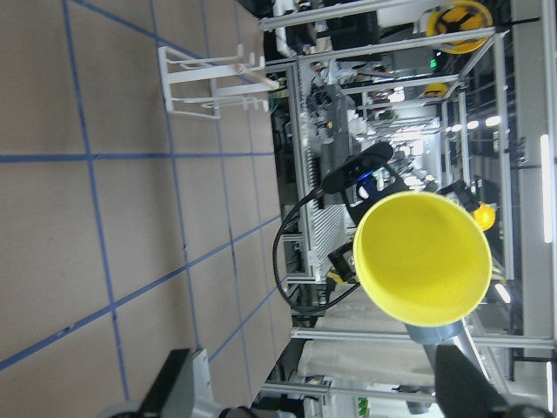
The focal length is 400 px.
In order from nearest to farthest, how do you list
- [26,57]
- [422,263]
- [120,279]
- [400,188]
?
[422,263]
[400,188]
[26,57]
[120,279]

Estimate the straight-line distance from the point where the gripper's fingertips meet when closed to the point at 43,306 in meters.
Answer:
0.462

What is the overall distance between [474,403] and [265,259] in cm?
102.6

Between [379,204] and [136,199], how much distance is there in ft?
1.414

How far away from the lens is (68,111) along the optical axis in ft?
1.758

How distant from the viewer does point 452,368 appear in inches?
5.17

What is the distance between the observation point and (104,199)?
59.1 centimetres

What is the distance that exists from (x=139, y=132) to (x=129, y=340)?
334 mm

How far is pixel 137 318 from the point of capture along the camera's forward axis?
2.157ft

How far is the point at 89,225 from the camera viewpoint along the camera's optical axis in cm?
56.7

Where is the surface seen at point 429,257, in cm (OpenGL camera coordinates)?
(14.7, -4.6, -40.0)

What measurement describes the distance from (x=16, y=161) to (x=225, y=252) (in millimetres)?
518

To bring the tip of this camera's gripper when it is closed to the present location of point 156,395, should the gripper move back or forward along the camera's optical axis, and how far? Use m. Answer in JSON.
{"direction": "back", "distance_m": 0.046}

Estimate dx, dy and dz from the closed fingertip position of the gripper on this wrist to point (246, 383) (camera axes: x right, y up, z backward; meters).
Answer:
(-0.099, -0.380, -0.861)

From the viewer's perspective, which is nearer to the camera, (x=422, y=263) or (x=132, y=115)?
(x=422, y=263)

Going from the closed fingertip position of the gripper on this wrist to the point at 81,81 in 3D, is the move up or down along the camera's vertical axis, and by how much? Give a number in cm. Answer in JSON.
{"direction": "up", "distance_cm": 23.6}

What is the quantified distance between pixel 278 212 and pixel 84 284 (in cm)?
72.1

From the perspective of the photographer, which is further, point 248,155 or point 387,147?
point 248,155

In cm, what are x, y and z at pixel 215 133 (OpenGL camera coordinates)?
(-14.4, 17.0, -89.1)

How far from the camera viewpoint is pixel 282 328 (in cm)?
123.8

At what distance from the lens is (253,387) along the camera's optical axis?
3.451 ft

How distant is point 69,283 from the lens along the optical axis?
0.536m

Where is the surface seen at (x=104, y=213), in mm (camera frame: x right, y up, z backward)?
(-258, -5, -593)

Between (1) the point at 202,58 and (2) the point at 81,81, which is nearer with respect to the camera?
(2) the point at 81,81

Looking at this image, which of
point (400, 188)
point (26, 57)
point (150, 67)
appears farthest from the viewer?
point (150, 67)

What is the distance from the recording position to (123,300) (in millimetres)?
629

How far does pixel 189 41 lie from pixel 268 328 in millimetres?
764
